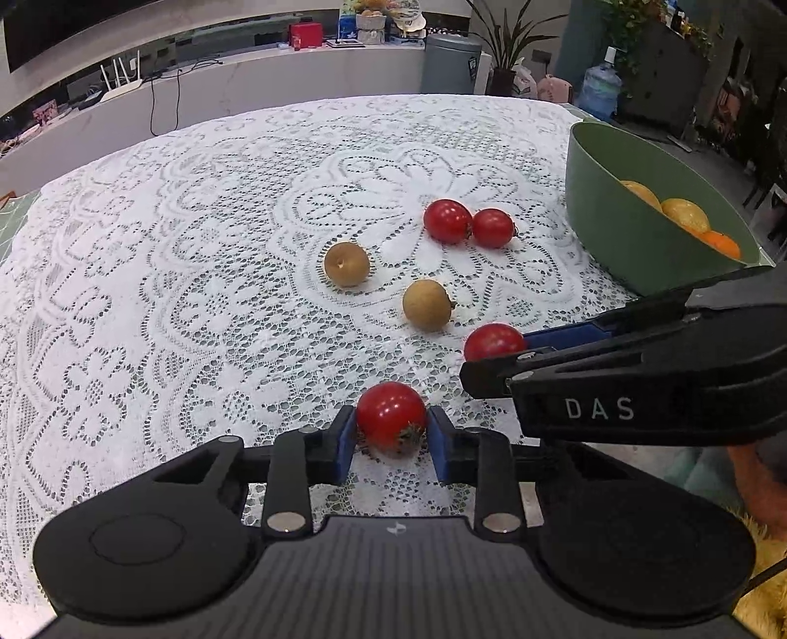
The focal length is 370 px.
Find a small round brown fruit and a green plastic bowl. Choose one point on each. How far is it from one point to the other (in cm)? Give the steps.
Small round brown fruit: at (345, 262), depth ≈ 20.8 cm
Green plastic bowl: at (635, 243), depth ≈ 20.3 cm
Difference across the image ≈ 19.0 cm
Depth difference = 20.8 - 20.3 = 0.5 cm
Straight-line distance = sqrt(difference across the image^2 + depth difference^2) = sqrt(19.0^2 + 0.5^2) = 19.0 cm
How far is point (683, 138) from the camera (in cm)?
235.2
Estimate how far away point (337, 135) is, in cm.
36.5
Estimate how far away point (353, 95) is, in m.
1.47
